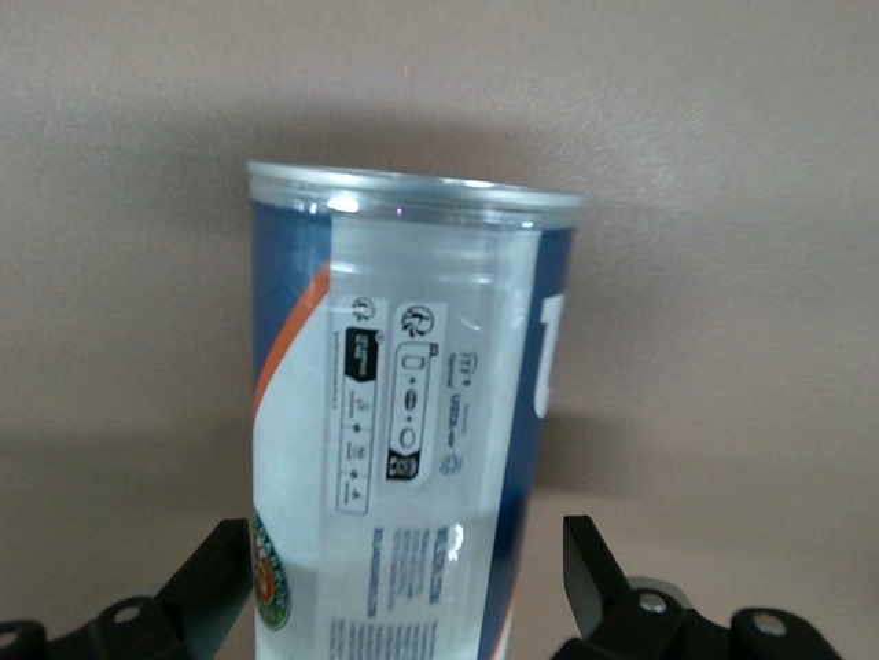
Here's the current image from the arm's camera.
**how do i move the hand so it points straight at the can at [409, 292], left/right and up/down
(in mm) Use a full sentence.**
Pointing the fingers straight at the can calls for a shift of 4 mm right and 74 mm up.

